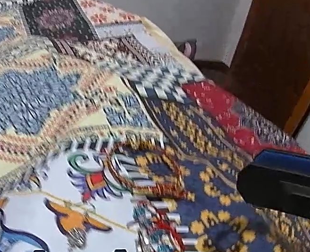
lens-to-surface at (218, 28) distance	82.5 in.
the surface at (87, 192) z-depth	6.9 in.
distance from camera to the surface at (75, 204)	6.5 in.
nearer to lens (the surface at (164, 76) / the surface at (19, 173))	The surface at (19, 173).
